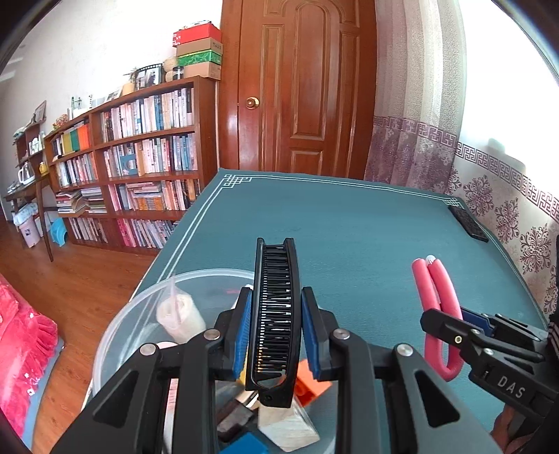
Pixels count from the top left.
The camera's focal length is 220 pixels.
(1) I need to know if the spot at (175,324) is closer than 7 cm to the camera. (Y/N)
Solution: N
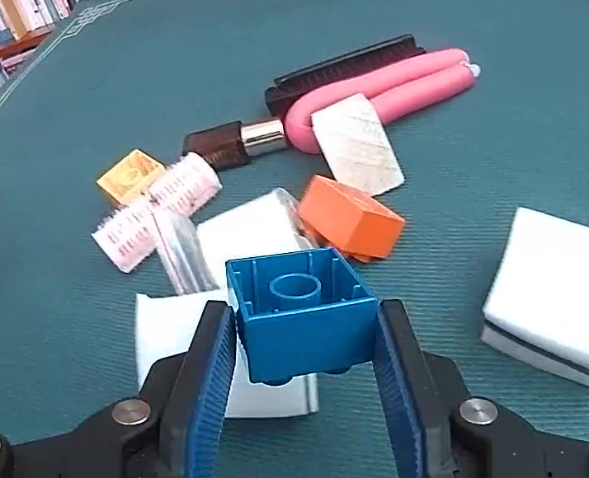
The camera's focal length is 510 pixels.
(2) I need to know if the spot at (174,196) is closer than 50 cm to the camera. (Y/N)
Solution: Y
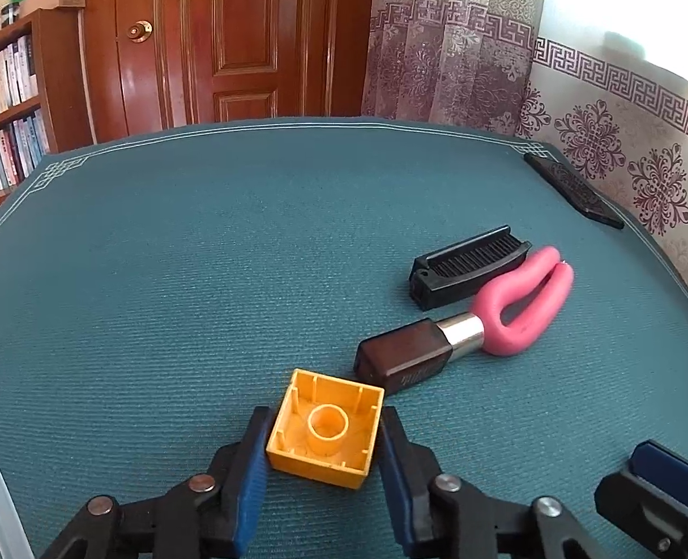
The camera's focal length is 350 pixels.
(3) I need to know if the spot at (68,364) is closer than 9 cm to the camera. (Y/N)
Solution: N
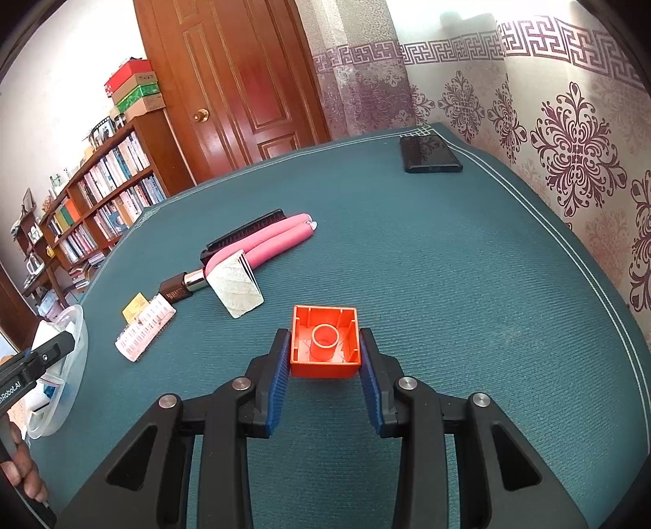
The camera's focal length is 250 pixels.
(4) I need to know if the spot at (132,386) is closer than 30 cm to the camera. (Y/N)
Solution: Y
